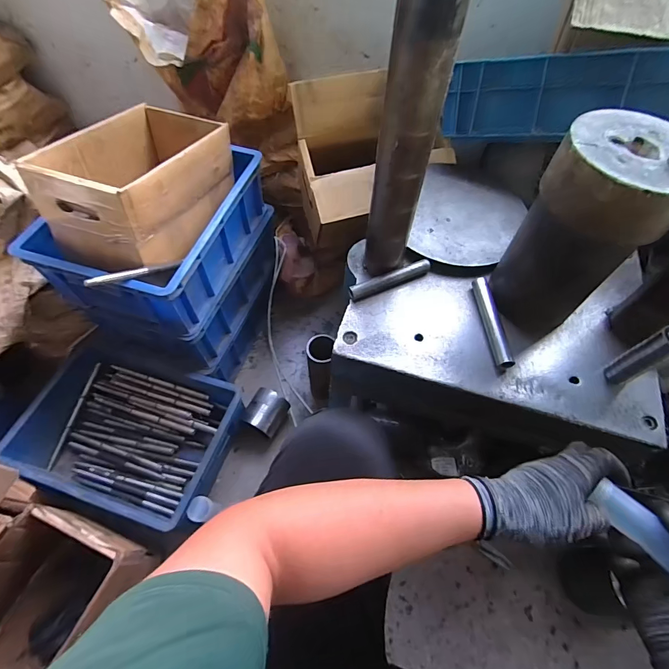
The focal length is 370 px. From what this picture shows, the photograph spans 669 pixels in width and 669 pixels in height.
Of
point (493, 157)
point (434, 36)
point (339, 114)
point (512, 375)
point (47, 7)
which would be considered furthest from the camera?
point (47, 7)

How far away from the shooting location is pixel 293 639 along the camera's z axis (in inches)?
14.62

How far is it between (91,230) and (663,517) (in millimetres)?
850

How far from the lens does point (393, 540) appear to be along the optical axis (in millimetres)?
350

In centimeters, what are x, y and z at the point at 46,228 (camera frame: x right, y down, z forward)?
(-51.0, -18.9, 68.4)

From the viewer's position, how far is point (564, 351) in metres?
0.543

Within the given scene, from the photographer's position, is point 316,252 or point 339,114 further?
point 316,252

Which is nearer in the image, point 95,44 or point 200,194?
point 200,194

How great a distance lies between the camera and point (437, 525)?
35.9 centimetres

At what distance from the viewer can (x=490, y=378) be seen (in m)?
0.525

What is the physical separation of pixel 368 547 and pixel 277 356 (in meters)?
0.745

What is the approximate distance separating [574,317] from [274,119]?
2.820 ft

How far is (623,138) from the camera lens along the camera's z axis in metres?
0.392

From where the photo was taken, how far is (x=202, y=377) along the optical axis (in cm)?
84.5

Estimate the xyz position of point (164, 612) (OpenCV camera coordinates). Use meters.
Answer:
(-0.100, 0.164, 0.226)

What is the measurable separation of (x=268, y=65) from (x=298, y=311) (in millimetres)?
618

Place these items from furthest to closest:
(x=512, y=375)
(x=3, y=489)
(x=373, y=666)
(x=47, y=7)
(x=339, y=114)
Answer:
(x=47, y=7) → (x=339, y=114) → (x=3, y=489) → (x=512, y=375) → (x=373, y=666)

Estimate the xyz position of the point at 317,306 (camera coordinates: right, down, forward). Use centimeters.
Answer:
(-5.2, -8.9, 117.4)

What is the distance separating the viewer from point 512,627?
74.3 centimetres

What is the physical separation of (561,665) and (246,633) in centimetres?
81.0

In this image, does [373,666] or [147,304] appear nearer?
[373,666]

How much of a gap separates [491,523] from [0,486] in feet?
2.350

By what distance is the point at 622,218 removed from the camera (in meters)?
0.380
